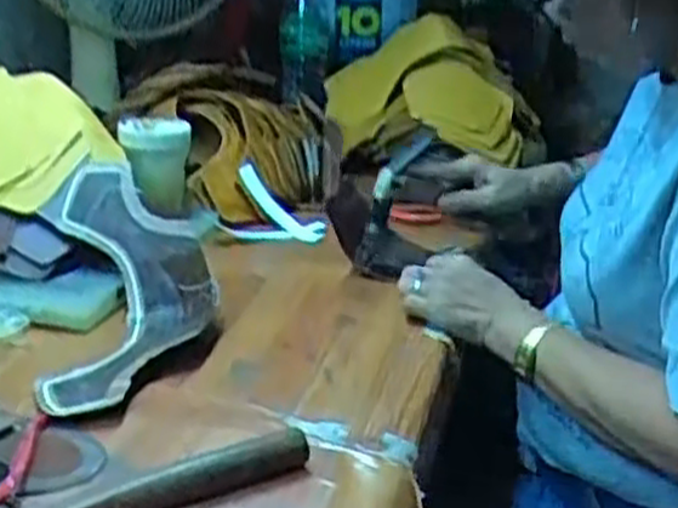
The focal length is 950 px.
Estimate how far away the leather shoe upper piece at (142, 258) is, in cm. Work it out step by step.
Edge pixels: (93, 161), (93, 411)
True span ≈ 22.1 cm
Span in pixels = 411 - 161 = 250 px
Depth = focal length · true span / span in pixels = 950 · 22.1 / 250 = 84.0 cm
